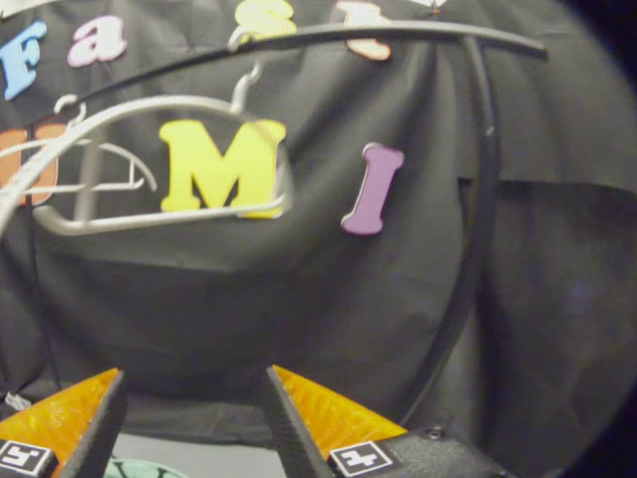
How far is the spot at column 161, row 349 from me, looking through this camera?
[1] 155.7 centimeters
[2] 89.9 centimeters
2
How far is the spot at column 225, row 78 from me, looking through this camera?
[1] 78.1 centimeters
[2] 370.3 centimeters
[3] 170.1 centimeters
1
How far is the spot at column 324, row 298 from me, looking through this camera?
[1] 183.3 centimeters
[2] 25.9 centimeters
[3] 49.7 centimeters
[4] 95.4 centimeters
4
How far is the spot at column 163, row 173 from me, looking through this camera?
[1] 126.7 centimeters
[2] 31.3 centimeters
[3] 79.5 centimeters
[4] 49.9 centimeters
3
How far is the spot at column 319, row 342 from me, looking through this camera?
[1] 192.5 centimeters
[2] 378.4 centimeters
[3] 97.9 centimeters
3
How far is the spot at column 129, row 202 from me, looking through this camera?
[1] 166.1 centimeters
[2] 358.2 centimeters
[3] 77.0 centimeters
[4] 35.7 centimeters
3
